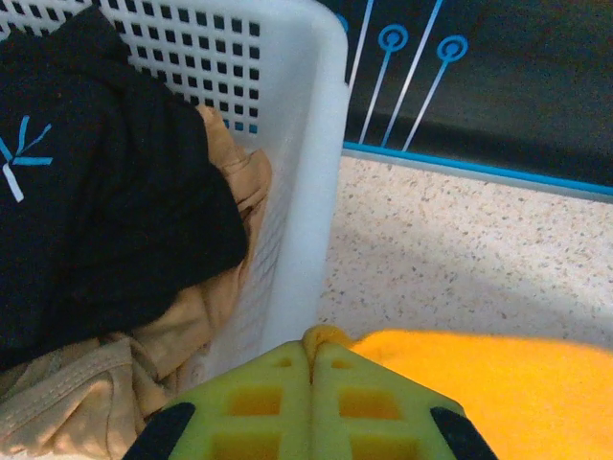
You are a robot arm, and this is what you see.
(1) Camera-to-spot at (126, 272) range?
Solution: 18.1 centimeters.
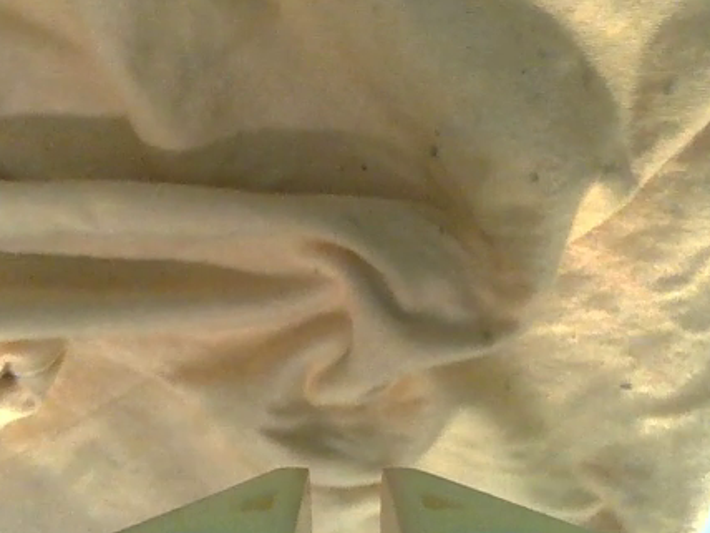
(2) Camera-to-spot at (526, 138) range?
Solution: 14.1 centimeters.
